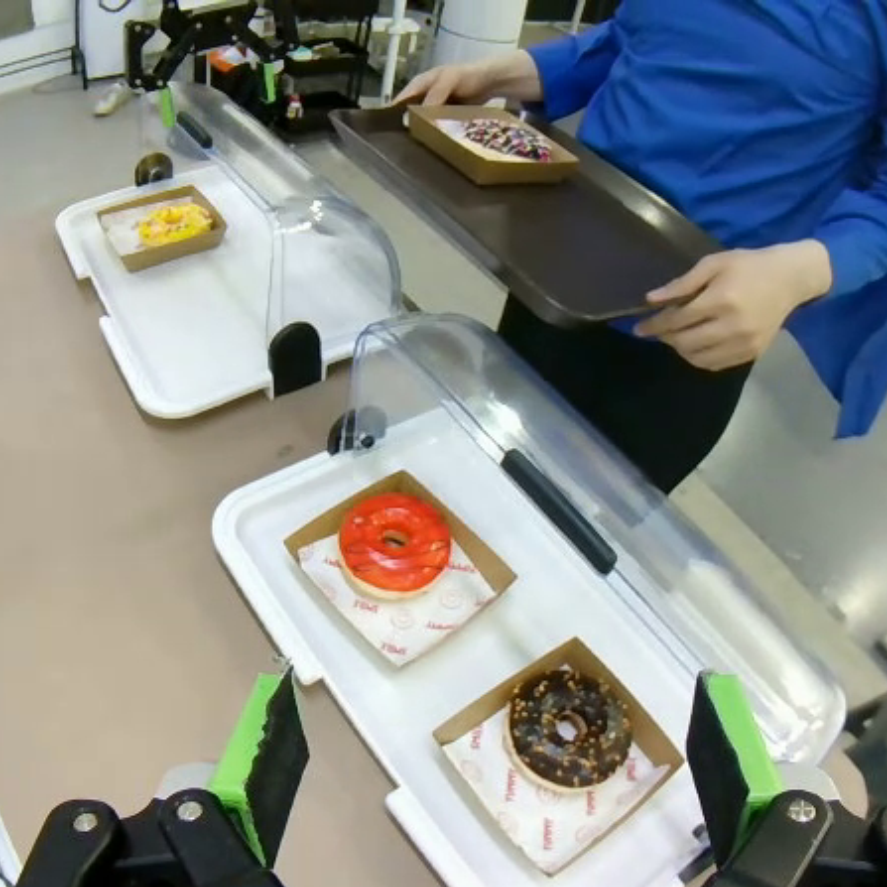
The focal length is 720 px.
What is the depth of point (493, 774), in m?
0.482
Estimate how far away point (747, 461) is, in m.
2.161
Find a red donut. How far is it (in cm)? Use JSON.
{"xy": [393, 536], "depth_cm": 57.0}
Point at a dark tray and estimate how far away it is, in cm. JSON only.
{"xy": [580, 247], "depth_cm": 61.6}
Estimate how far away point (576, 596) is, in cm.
60.0
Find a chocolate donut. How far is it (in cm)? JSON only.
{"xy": [562, 703], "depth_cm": 50.7}
